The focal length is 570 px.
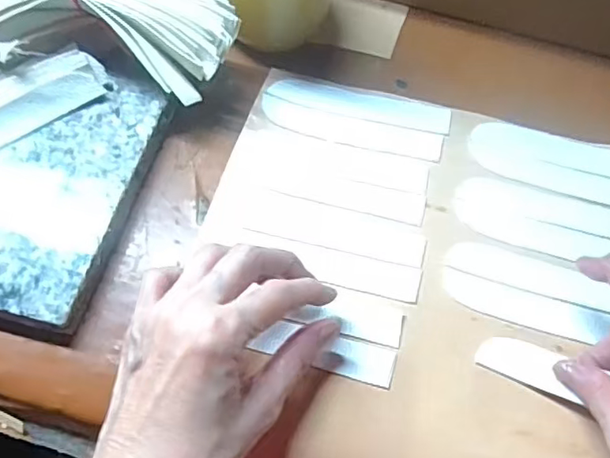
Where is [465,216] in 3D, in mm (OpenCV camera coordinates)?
(101, -8, 354)

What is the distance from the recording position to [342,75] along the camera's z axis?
0.407m

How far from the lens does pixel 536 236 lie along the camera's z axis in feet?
1.143

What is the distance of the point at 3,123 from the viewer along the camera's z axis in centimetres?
35.4

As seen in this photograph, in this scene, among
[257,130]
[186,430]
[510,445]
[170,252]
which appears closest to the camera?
[186,430]

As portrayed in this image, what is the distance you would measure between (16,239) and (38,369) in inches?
2.90

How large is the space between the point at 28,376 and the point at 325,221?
7.33 inches

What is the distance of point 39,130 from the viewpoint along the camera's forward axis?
36.0 centimetres

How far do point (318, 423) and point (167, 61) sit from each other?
0.751 feet

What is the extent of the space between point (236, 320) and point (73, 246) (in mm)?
131

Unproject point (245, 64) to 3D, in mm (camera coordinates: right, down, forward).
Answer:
(-41, -115, 401)

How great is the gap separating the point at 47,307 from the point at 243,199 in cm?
12.5

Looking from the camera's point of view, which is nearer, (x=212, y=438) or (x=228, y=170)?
(x=212, y=438)

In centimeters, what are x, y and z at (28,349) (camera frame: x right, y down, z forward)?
(-14.9, 6.5, 31.4)

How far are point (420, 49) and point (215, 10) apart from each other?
0.506 feet

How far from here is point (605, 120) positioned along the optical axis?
39.7cm

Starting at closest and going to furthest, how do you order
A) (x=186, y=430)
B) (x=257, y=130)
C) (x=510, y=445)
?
(x=186, y=430), (x=510, y=445), (x=257, y=130)

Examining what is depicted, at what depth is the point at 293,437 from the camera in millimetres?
295

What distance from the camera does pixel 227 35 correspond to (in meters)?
0.348

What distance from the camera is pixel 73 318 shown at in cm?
31.9

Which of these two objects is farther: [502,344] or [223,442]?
[502,344]

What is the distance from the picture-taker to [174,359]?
0.243 m

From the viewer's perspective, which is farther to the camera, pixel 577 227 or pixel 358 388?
pixel 577 227
